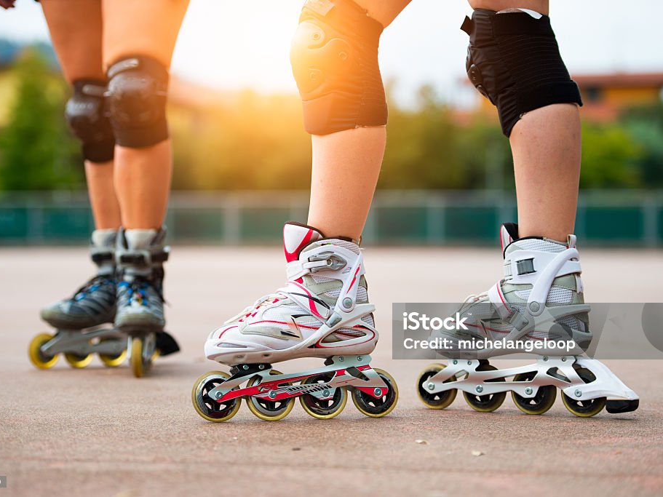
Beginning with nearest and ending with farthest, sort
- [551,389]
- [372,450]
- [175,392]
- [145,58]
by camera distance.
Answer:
[372,450], [551,389], [175,392], [145,58]

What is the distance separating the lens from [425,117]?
132 ft

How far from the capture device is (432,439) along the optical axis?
165cm

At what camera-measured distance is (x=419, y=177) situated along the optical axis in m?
39.9

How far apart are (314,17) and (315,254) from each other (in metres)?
0.57

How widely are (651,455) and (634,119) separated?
57.9 m

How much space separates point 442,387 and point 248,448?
653mm

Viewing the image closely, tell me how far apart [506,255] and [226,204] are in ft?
84.2

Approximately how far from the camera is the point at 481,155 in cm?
4493

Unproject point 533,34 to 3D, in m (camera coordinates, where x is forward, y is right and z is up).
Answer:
(2.02, 0.49, 0.51)

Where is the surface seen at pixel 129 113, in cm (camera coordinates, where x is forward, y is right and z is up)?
(277, -67, 45)

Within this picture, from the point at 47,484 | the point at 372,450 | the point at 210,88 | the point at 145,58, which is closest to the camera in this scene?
the point at 47,484

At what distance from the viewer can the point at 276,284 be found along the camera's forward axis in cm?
838

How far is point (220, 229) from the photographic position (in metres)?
27.4

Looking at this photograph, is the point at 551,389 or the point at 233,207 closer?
the point at 551,389

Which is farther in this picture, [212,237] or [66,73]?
[212,237]

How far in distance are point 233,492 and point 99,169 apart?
7.12 ft

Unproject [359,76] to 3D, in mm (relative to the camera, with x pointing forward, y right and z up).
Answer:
(1984, 65, 407)

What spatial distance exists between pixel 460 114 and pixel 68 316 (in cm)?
6088

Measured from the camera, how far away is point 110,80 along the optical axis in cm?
280

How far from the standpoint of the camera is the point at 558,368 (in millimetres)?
1919

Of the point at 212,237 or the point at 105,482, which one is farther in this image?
the point at 212,237

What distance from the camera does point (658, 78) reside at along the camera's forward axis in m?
62.6
